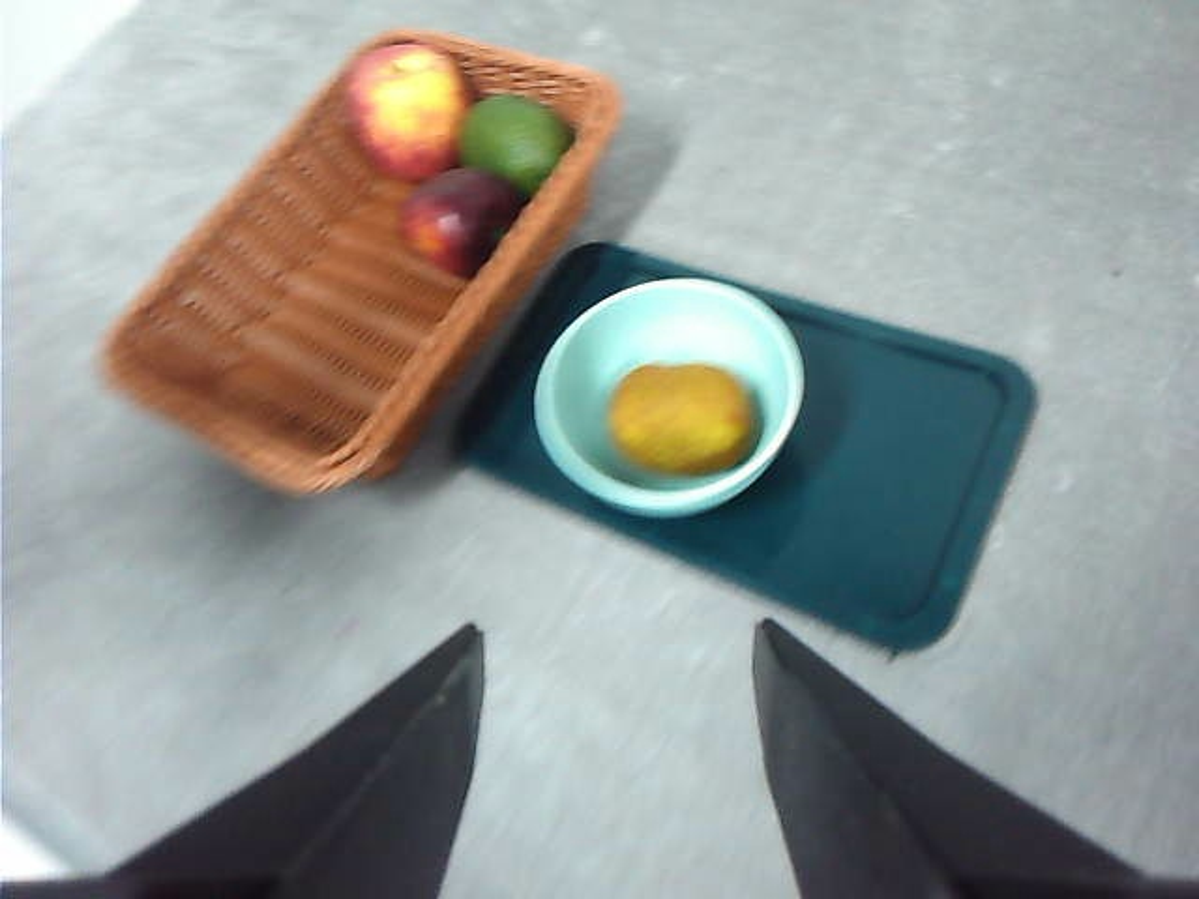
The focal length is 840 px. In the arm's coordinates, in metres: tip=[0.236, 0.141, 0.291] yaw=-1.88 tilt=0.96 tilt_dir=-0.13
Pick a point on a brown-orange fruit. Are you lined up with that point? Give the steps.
Brown-orange fruit: at (680, 414)
Where the gripper would land if it went straight down: (770, 864)
Gap right in the image ≈ -0.021 m
Gap up in the image ≈ 0.183 m
Image right, in the arm's axes = (cos(yaw), sin(yaw)) = (cos(-1.88), sin(-1.88)) = (-0.304, -0.953)
Image up, in the arm's axes = (-sin(yaw), cos(yaw)) = (0.953, -0.304)
Move = gap right * image right + gap up * image up = -0.021 * (-0.304, -0.953) + 0.183 * (0.953, -0.304) = (0.181, -0.036) m
Target = tip + move = (0.236, 0.141) + (0.181, -0.036) = (0.417, 0.105) m
Length of the move = sqrt(0.181^2 + (-0.036)^2) = 0.185 m
Lined up (within 0.02 m)? 0.185 >= 0.02, so no
